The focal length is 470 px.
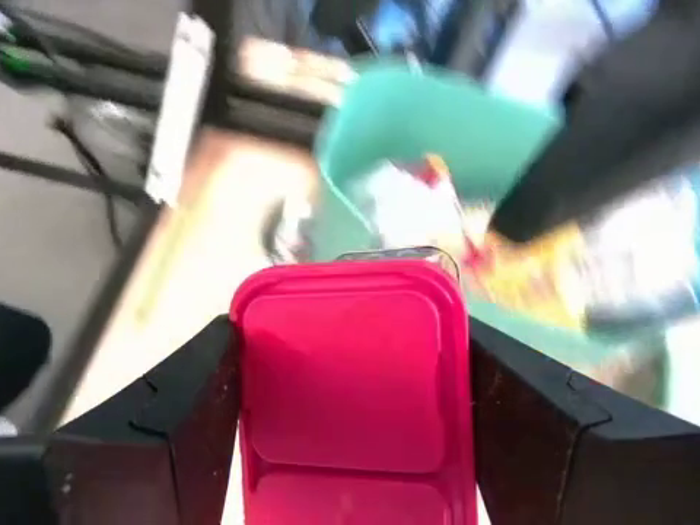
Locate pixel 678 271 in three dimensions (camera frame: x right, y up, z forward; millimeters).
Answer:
(216, -6, 332)

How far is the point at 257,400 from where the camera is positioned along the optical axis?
0.095m

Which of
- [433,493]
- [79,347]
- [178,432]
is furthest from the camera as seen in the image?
[79,347]

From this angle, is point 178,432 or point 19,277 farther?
point 19,277

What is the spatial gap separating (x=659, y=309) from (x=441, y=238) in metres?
0.149

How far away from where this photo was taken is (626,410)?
0.069m

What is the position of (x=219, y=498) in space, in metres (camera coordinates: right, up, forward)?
(-0.023, -0.041, 0.080)

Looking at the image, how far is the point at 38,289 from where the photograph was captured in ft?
3.841

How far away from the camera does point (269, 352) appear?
0.095m

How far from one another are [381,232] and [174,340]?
0.167m

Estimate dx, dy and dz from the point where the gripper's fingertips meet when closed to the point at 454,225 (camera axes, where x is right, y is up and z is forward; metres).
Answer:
(0.071, 0.044, 0.228)

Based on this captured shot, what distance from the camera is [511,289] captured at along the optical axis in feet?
1.180

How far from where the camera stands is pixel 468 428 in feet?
0.291

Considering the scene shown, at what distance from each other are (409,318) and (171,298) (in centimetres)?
29.2

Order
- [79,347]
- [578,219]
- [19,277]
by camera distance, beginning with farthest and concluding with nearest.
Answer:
[19,277], [79,347], [578,219]

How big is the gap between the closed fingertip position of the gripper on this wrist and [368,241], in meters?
0.201

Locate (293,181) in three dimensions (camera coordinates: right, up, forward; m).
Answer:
(-0.055, 0.078, 0.454)

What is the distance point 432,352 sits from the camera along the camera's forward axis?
8.9cm

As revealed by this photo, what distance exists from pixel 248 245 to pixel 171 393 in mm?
331

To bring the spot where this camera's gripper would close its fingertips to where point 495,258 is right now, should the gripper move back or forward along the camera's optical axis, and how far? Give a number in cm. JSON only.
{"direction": "forward", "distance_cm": 24.6}

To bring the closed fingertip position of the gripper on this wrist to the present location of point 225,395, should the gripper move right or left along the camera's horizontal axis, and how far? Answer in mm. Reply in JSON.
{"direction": "left", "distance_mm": 22}

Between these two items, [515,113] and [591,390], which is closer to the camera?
[591,390]

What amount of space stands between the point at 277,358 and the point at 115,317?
0.901ft

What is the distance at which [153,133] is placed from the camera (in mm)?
446

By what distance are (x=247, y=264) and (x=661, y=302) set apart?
11.58 inches

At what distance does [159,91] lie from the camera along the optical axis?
467 mm

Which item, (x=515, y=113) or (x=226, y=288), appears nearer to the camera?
(x=226, y=288)
